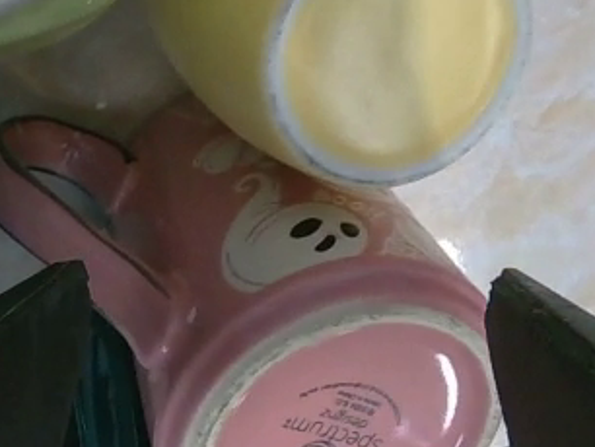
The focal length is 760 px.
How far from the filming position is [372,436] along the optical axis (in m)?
0.18

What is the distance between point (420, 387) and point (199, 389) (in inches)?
2.01

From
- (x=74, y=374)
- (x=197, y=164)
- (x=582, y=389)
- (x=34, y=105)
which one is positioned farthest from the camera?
(x=34, y=105)

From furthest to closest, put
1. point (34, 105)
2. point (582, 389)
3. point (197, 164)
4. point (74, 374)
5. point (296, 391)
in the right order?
point (34, 105)
point (197, 164)
point (296, 391)
point (74, 374)
point (582, 389)

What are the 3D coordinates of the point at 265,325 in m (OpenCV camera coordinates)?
(-0.006, 0.020, 0.151)

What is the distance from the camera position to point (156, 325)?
16.4 centimetres

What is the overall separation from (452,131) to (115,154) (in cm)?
11.4

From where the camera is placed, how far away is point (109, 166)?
22.9cm

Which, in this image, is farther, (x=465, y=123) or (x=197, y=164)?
(x=197, y=164)

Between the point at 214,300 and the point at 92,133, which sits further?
the point at 92,133

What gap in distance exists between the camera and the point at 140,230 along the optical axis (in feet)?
0.68

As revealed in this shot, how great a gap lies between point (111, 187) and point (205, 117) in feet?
0.12

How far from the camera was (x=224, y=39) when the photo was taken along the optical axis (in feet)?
0.48

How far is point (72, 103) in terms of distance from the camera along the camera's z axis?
0.23 metres

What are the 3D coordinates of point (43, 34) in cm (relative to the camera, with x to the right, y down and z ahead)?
(-4.0, -3.0, 11.8)

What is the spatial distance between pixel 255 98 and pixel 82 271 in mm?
48

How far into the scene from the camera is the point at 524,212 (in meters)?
0.31

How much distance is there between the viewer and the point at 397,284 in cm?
15.7

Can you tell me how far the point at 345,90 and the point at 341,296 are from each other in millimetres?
41

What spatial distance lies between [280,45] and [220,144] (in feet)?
0.25

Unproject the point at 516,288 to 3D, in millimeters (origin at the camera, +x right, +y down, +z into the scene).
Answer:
(37, 11, 132)

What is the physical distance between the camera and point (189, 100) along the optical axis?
0.24m

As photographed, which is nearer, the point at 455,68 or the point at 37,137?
the point at 455,68
